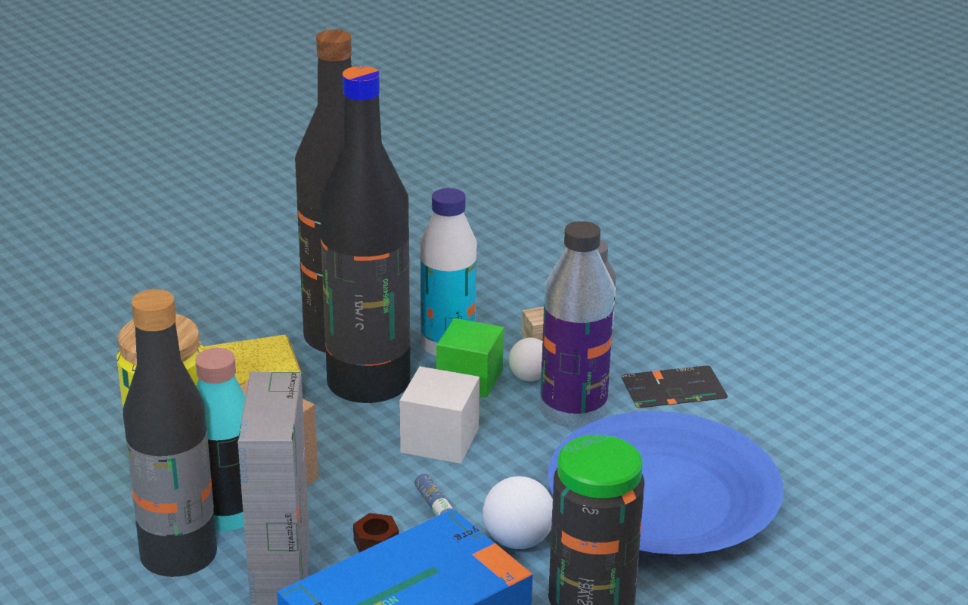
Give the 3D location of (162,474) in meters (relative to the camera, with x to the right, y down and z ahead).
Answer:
(-0.237, 0.127, 1.242)

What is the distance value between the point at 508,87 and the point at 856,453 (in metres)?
0.812

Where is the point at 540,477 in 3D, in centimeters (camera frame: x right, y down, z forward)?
(4.7, 14.7, 140.8)

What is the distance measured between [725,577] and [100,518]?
50.0 cm

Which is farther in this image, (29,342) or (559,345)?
(29,342)

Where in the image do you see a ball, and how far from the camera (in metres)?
(518, 513), 1.294 metres

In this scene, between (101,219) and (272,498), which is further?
(101,219)

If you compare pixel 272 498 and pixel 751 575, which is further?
pixel 751 575

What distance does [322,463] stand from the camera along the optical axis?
1420 mm

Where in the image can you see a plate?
(693, 480)

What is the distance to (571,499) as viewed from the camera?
1194 millimetres

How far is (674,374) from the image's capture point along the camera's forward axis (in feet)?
5.060

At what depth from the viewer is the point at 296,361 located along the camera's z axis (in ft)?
4.902

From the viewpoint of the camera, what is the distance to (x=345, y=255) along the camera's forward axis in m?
1.422

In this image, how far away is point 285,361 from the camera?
4.887ft

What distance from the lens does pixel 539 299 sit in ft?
5.431

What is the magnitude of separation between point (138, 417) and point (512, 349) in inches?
16.04

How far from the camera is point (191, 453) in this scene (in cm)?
124.4

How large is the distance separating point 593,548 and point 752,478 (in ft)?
0.769
